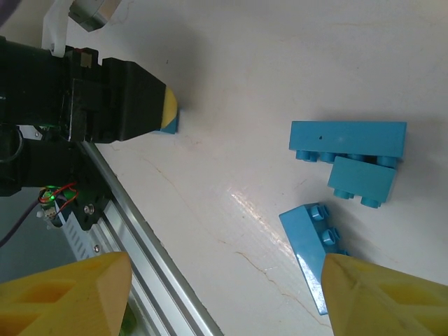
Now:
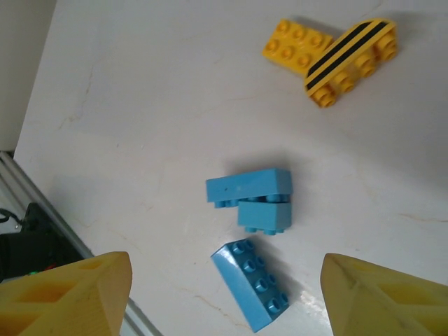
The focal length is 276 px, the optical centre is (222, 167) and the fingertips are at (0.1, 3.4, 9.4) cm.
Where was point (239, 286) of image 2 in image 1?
[310, 258]
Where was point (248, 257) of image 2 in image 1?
[325, 225]
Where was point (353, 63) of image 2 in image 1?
out of view
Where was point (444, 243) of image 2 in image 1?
out of view
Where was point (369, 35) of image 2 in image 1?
out of view
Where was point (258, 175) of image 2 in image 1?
[375, 128]
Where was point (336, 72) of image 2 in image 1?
out of view
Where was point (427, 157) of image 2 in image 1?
out of view
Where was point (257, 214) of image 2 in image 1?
[360, 177]
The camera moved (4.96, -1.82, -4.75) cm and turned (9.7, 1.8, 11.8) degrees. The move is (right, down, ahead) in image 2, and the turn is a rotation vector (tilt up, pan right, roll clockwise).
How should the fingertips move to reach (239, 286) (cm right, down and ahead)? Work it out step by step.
Same point in image 1: (310, 258)
Lens distortion: small
With the camera's turn undone = (310, 258) rotated by (-9.7, -1.8, -11.8) degrees = (329, 291)
Disparity in x = 329 − 239 = 90 px
Pixels from centre = 329 − 222 = 107 px
Depth = (focal length × move right − pixels from centre × move ahead) / disparity = (276 × 4.96 − 107 × (-4.75)) / 90 = (1368.96 − (-508.25)) / 90 = 1877.21 / 90 = 20.9 cm
Right of the camera = (x − centre x) × depth / focal length = (239 − 222) × 20.9 / 276 = 1.3 cm
Down from the camera = (y − centre y) × depth / focal length = (286 − 167) × 20.9 / 276 = 9.0 cm
Offset = (right, down, depth) − fingertips = (1.3, 9.0, 20.9) − (0.1, 3.4, 9.4) = (1.2, 5.6, 11.5) cm
Is that point where the fingertips would close? no
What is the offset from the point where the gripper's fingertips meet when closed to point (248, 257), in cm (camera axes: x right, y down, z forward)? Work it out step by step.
Same point in image 1: (325, 225)
Lens distortion: small
With the camera's turn undone = (325, 225) rotated by (-9.7, -1.8, -11.8) degrees = (334, 252)
Disparity in x = 334 − 248 = 86 px
Pixels from centre = 334 − 222 = 112 px
Depth = (focal length × move right − pixels from centre × move ahead) / disparity = (276 × 4.96 − 112 × (-4.75)) / 86 = (1368.96 − (-532)) / 86 = 1900.96 / 86 = 22.1 cm
Right of the camera = (x − centre x) × depth / focal length = (248 − 222) × 22.1 / 276 = 2.1 cm
Down from the camera = (y − centre y) × depth / focal length = (257 − 167) × 22.1 / 276 = 7.2 cm
Offset = (right, down, depth) − fingertips = (2.1, 7.2, 22.1) − (0.1, 3.4, 9.4) = (2.0, 3.8, 12.7) cm
Is that point where the fingertips would close? no
